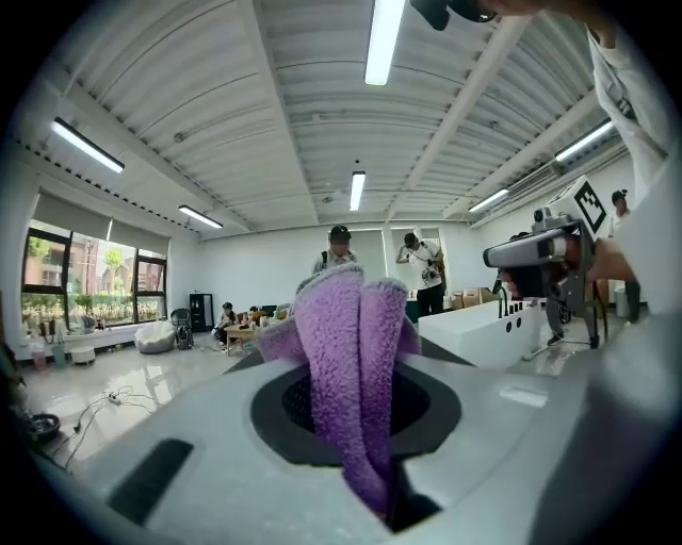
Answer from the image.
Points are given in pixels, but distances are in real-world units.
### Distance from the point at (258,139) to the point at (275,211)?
Around 6.7 feet.

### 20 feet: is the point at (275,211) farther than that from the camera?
Nope.

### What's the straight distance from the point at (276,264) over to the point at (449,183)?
Somewhere around 14.7 feet.

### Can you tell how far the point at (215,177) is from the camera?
6.6 feet.

